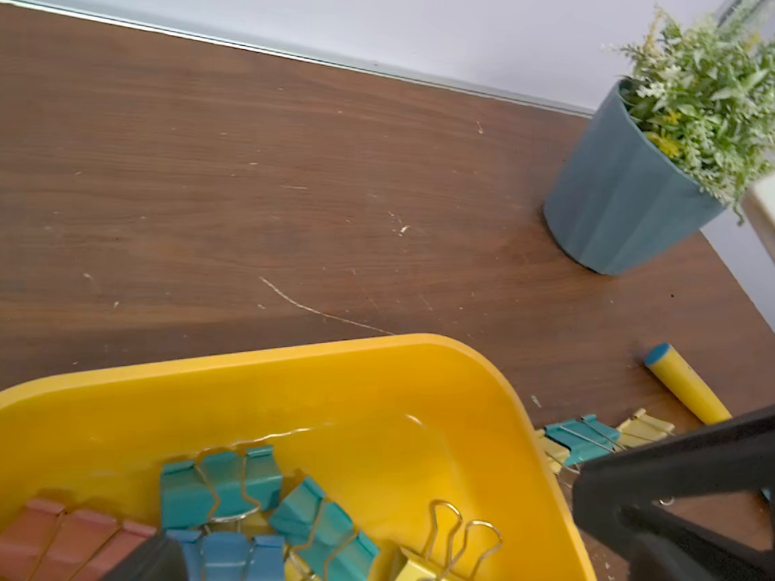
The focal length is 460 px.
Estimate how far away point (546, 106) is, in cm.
59.4
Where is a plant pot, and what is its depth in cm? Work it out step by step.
Position in the image: (625, 206)
Opposite edges: (560, 245), (662, 154)
Apparent size = sqrt((662 - 560)^2 + (245 - 154)^2) = 137 px
Real size ≈ 11.5 cm
Depth = focal length * real size / apparent size = 460 * 11.5 / 137 = 38.6 cm
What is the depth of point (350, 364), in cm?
23.0
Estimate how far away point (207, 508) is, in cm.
20.8
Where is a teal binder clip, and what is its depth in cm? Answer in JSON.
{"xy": [333, 551], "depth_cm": 21.7}
